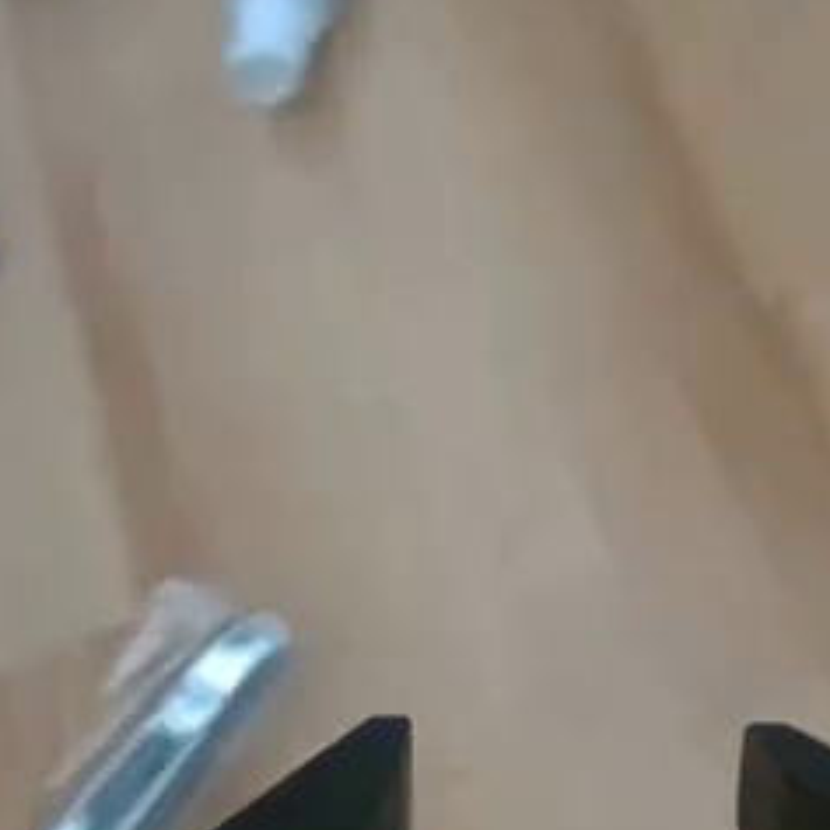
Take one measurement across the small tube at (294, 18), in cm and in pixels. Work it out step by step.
True span ≈ 2.1 cm
Edge pixels: (231, 15), (329, 21)
Span in pixels = √((329 - 231)² + (21 - 15)²) = 98 px
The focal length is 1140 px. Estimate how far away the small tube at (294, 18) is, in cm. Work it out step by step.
Distance = focal length × true span / span in pixels = 1140 × 2.1 / 98 = 24.4 cm
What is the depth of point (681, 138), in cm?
23.6
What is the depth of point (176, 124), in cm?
26.3
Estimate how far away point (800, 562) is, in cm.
20.7
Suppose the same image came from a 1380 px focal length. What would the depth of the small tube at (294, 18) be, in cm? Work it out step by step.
Distance = focal length × true span / span in pixels = 1380 × 2.1 / 98 = 29.6 cm
